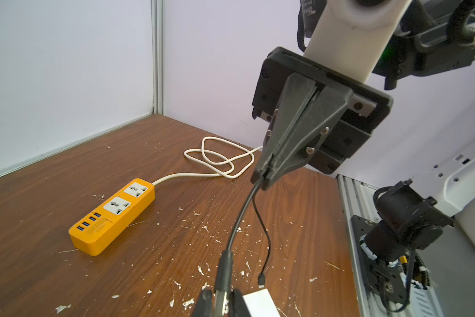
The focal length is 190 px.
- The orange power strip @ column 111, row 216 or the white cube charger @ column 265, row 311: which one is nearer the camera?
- The white cube charger, it seems.
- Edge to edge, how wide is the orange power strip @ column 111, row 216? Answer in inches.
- Probably around 2.2 in.
